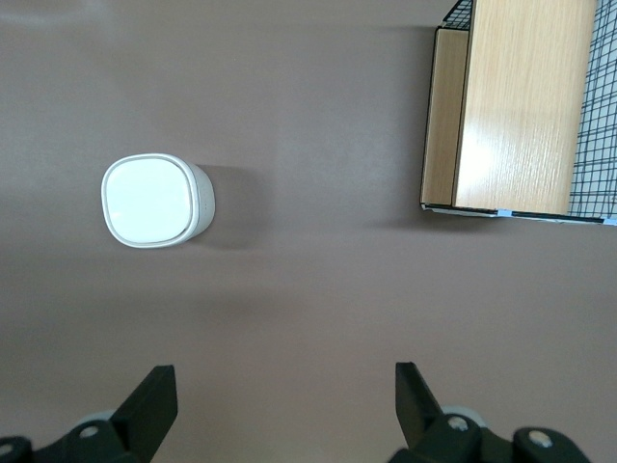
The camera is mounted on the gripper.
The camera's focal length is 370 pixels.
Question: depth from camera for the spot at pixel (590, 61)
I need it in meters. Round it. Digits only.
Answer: 0.50

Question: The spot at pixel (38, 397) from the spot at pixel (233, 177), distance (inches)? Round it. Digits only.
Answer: 22

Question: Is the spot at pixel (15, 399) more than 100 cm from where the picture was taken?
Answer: no

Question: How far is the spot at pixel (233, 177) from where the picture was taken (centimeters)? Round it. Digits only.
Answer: 65

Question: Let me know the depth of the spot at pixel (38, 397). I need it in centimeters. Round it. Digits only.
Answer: 68

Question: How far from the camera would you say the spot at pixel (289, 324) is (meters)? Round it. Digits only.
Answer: 0.68

